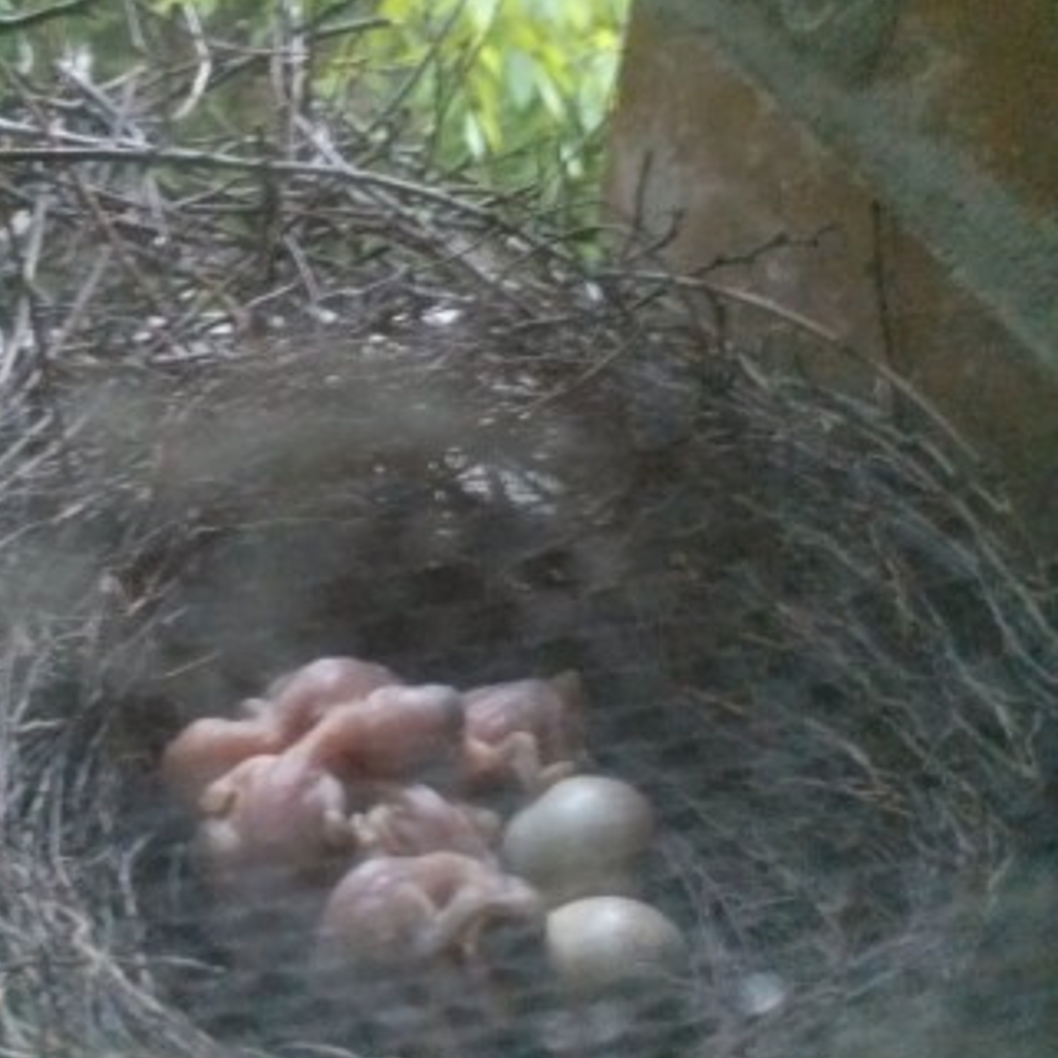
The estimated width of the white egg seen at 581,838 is 0.018 meters.
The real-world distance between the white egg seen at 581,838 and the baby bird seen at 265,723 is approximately 0.057 meters.
